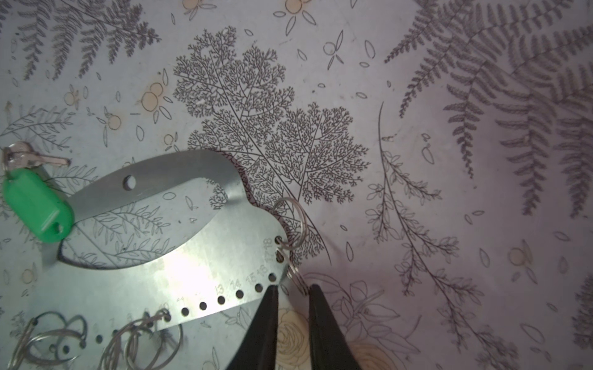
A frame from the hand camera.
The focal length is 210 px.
### Checking: how far is the point at x=460, y=242 from my camera right now?
A: 154 mm
B: 100 mm
B

### Verify: the point at x=332, y=326 has smaller depth from the camera than the point at x=452, y=301.
A: Yes
B: No
A

### Measure how far the point at x=482, y=93 and the point at x=332, y=326 are from each other.
A: 123 mm
B: 60 mm
A

### what depth is the point at x=482, y=93 at
A: 158 mm
B: 67 mm
C: 103 mm
C

### Along the viewing direction, how far away is the point at x=326, y=266?
A: 221 mm
B: 467 mm
C: 105 mm
D: 50 mm
C

